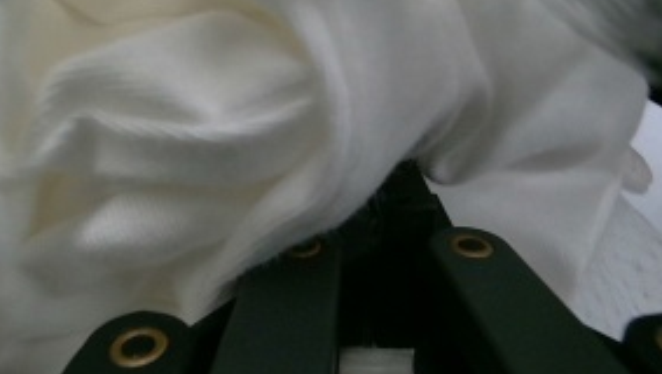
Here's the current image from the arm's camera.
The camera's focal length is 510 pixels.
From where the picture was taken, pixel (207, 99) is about 83 millimetres away.
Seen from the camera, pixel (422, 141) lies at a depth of 95 millimetres.
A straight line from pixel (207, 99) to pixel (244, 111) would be 7 millimetres long.
